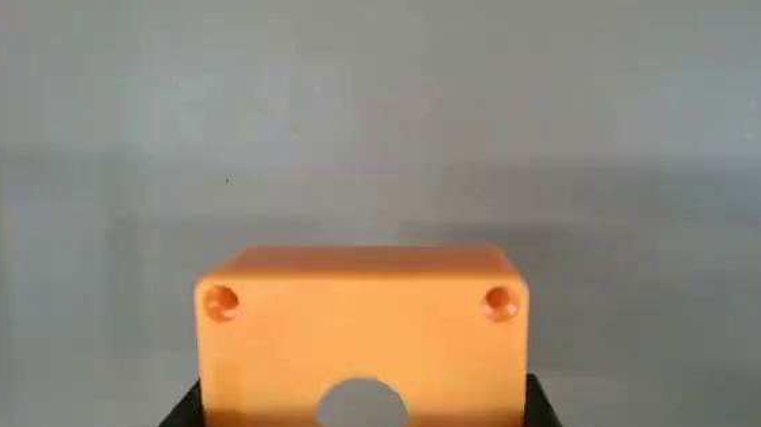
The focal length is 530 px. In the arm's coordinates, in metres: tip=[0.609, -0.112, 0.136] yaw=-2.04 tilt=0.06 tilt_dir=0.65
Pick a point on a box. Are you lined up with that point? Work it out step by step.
Box: pixel (364, 348)
Spot straight below the gripper: (373, 385)
Error right in the image ≈ 0.002 m
Error up in the image ≈ 0.023 m
Image right, in the arm's axes = (cos(yaw), sin(yaw)) = (cos(-2.04), sin(-2.04)) = (-0.452, -0.892)
Image up, in the arm's axes = (-sin(yaw), cos(yaw)) = (0.892, -0.452)
Move = error right × image right + error up × image up = 0.002 × (-0.452, -0.892) + 0.023 × (0.892, -0.452) = (0.020, -0.012) m
Target = tip + move = (0.609, -0.112) + (0.020, -0.012) = (0.629, -0.124) m
Length of the move = √(0.020² + (-0.012)²) = 0.023 m
Lined up (within 0.02 m)? 0.023 ≥ 0.02, so no
